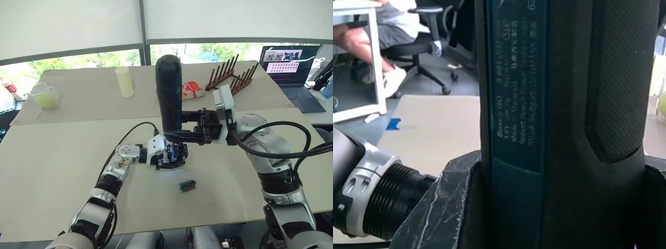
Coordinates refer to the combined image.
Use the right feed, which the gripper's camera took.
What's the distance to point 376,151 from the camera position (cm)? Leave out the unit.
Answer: 28.5
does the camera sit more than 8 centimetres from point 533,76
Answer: No
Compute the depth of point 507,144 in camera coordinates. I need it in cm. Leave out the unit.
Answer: 7.1
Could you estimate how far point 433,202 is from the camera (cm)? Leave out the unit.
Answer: 6.9
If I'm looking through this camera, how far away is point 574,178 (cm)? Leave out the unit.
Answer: 6.8
